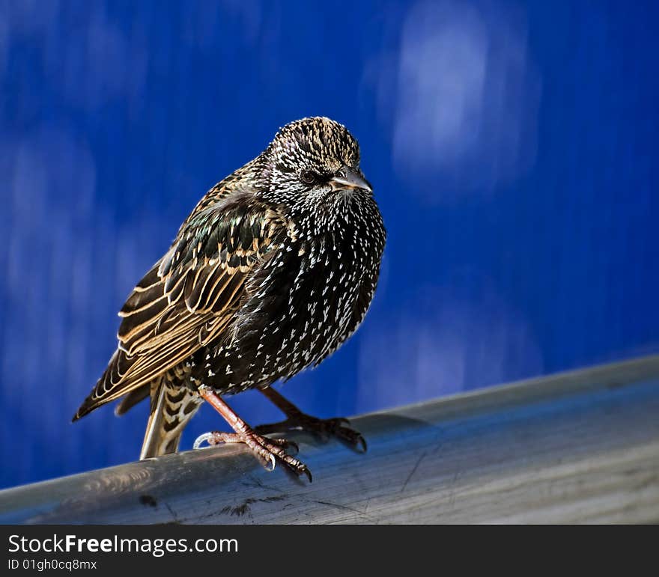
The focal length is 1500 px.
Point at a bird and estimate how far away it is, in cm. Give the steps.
Position in the image: (252, 296)
Opposite edges: (144, 458), (354, 138)
Span in the image = sqrt((354 - 144)**2 + (458 - 138)**2) = 383 px
True span ~ 15.5 cm
Distance from the camera = focal length * true span / span in the image = 1500 * 15.5 / 383 = 60.7 cm
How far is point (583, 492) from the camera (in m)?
0.42
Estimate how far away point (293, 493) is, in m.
0.43
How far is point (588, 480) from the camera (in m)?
0.42
